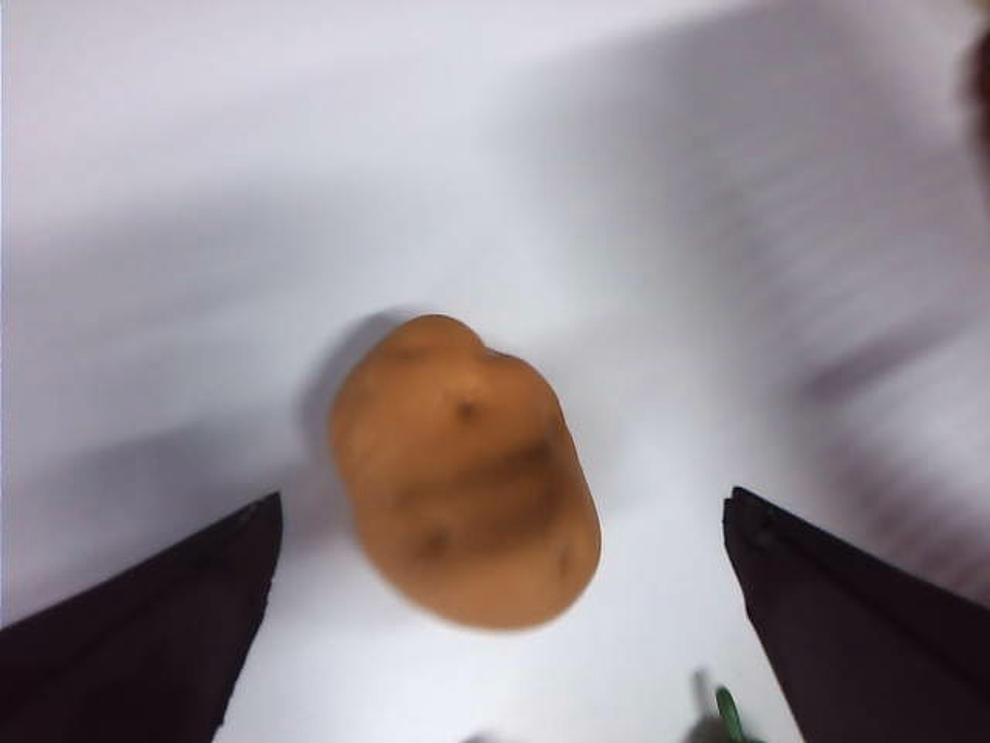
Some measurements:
Query: To pick up the potato, how wide is it across?
[A] 1.5 in [B] 2.7 in
Result: B
Query: What's the distance to the potato from the camera position?
[A] 16.1 in [B] 11.0 in [C] 7.5 in
Result: C
